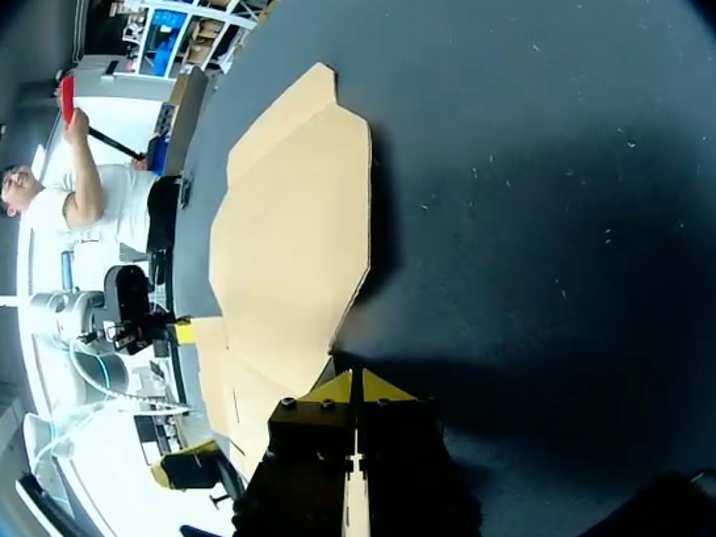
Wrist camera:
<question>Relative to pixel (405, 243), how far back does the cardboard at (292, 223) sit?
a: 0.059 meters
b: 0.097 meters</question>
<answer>a: 0.059 meters</answer>
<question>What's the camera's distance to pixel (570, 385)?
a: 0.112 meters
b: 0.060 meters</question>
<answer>b: 0.060 meters</answer>
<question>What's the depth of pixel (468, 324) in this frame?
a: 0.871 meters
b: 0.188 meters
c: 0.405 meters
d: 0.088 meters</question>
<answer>d: 0.088 meters</answer>
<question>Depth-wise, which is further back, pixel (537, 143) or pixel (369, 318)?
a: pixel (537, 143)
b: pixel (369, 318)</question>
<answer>b: pixel (369, 318)</answer>
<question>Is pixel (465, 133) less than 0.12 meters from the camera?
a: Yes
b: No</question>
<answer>a: Yes</answer>
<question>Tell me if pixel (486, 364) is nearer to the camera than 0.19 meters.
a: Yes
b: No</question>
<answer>a: Yes</answer>
